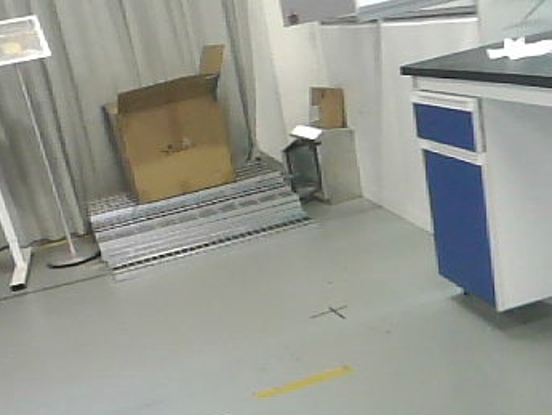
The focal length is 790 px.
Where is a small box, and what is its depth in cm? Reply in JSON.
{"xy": [170, 124], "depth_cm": 370.4}
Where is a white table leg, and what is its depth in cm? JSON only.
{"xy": [20, 253], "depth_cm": 381.0}
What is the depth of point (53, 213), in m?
4.233
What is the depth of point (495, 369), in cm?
208.3
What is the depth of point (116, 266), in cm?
356.0
